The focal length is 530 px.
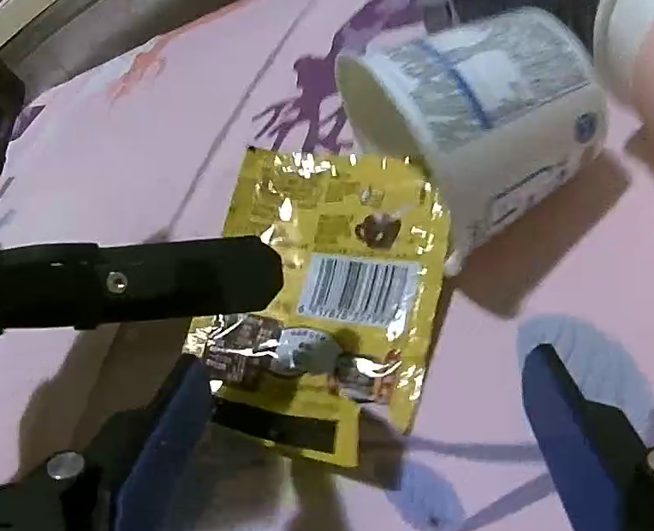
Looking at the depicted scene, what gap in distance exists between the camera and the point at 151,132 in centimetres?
33.0

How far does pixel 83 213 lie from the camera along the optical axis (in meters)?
0.31

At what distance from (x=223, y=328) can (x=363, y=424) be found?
0.180 feet

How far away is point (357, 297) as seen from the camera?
0.16 meters

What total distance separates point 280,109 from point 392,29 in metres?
0.07

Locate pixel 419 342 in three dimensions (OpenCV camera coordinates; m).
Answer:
(0.025, 0.022, 0.145)

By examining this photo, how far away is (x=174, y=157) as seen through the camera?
0.945 feet

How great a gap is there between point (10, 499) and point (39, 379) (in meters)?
0.19

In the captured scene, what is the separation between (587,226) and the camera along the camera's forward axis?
0.464ft

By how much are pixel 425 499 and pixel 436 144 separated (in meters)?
0.09

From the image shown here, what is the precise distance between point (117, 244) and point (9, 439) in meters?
0.12

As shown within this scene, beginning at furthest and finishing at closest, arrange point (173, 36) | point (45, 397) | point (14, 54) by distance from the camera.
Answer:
point (14, 54)
point (173, 36)
point (45, 397)

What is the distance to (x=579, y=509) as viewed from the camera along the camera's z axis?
78 millimetres

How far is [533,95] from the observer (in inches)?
4.81

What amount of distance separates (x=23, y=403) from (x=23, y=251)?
176mm

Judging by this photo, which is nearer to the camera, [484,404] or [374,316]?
[484,404]

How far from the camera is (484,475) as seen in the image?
0.12m

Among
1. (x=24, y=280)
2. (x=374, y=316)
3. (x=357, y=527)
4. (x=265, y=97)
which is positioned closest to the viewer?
(x=24, y=280)

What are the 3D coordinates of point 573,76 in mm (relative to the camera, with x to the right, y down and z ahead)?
(66, -50, 124)

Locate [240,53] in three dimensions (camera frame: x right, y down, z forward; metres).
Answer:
(-0.060, -0.143, 0.335)

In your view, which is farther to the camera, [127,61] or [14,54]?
[14,54]

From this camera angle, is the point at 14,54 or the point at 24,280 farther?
the point at 14,54

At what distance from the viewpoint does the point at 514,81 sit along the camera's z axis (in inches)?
4.81
